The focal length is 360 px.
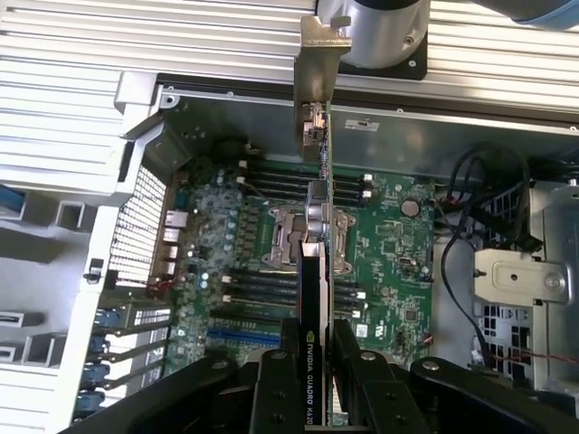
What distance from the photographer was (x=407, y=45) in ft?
1.499

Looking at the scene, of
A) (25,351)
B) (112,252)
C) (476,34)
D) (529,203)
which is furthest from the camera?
(476,34)

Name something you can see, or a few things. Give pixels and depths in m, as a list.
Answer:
- open case (407, 127): 0.306 m
- gpu (312, 271): 0.149 m
- CPU socket (286, 239): 0.408 m
- ribbed desk (181, 37): 0.506 m
- green motherboard (390, 254): 0.409 m

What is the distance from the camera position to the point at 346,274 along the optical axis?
404 mm

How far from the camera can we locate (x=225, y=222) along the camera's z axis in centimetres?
41.7

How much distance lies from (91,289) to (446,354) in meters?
0.359

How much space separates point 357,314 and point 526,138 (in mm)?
227

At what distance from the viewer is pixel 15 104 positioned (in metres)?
0.486

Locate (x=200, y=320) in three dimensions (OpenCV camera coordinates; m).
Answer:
(-0.100, 0.111, 0.396)

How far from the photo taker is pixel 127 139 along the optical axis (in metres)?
0.298

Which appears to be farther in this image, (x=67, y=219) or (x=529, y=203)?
(x=67, y=219)

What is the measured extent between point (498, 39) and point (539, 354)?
0.421m

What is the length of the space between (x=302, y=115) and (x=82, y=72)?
45.6 centimetres

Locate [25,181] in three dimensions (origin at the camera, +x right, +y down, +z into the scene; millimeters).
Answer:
(-344, -52, 460)

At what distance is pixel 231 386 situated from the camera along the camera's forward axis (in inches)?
4.08

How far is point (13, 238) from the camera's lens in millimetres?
370

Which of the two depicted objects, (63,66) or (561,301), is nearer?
(561,301)

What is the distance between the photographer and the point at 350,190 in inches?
16.61
